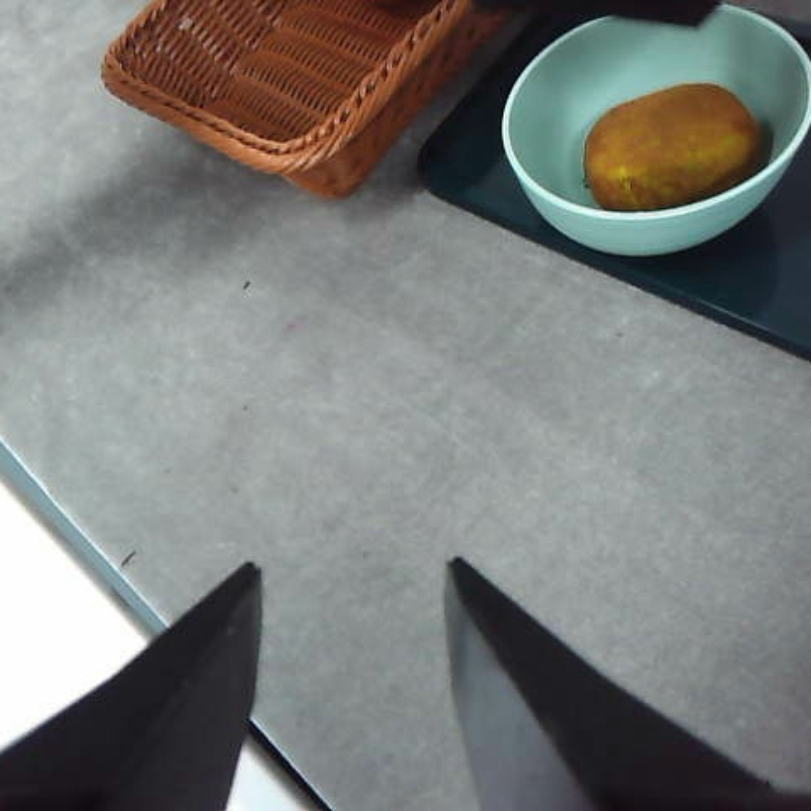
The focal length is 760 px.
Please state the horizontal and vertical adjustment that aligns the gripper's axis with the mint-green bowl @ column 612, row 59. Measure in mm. You'd move 122 millimeters right and 92 millimeters up.
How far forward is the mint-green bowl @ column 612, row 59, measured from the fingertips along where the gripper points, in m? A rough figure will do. 0.29 meters in the pointing direction.
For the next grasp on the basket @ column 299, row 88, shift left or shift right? Hmm, left.
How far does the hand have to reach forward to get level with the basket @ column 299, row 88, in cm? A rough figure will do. Approx. 40 centimeters.
